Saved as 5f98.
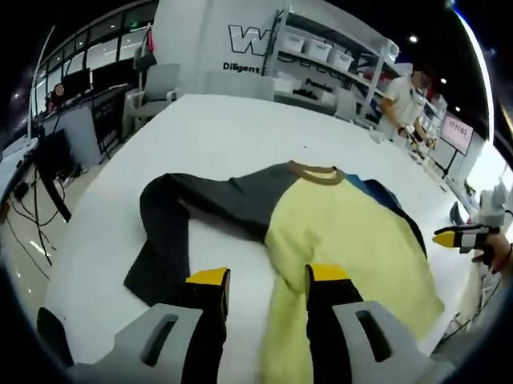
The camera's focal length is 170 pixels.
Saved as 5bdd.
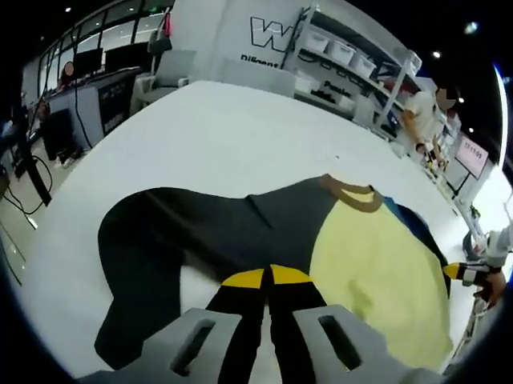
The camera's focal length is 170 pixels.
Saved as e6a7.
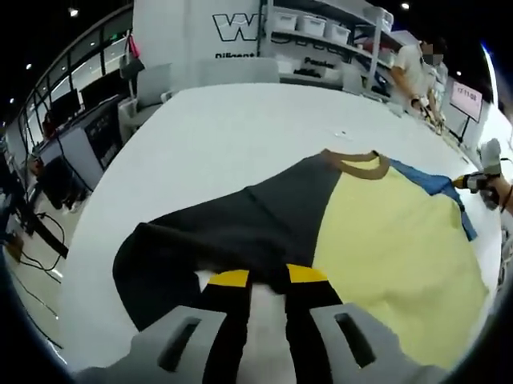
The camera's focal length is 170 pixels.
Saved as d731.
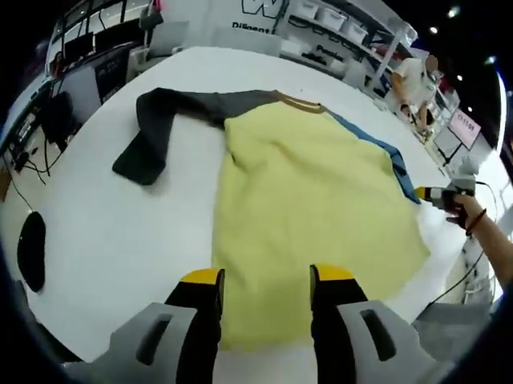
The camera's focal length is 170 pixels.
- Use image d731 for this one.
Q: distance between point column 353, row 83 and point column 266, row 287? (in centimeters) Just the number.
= 236.6
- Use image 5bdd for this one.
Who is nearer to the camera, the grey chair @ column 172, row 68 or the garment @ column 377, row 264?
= garment
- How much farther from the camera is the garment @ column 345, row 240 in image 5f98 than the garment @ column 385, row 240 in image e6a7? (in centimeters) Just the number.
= 8.4
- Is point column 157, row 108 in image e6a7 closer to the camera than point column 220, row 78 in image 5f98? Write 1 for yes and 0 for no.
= 0
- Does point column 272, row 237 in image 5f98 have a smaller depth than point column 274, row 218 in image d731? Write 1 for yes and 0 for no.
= 0
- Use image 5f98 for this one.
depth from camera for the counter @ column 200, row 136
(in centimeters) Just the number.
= 39.1
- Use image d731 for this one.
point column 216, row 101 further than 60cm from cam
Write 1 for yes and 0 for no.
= 0
